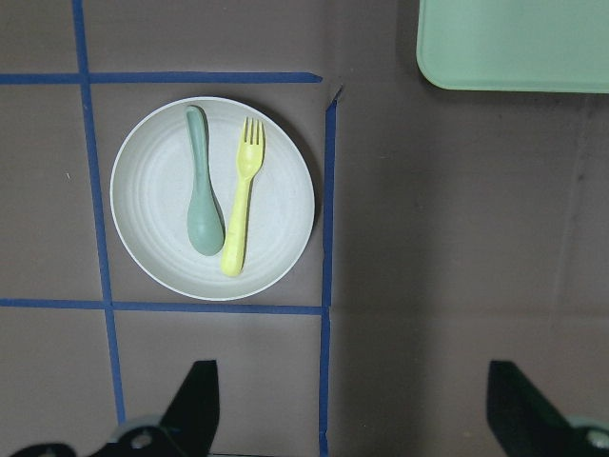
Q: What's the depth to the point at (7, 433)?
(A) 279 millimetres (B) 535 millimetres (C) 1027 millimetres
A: B
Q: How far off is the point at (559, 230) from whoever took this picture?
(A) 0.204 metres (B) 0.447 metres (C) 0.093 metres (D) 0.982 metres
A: B
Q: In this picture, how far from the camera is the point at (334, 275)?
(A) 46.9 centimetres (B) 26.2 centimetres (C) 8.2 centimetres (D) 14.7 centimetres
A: A
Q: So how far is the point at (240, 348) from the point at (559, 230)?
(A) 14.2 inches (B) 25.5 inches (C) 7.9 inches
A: A
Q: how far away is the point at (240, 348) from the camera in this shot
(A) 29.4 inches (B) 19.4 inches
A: B
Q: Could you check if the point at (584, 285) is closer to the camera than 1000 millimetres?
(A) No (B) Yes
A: B
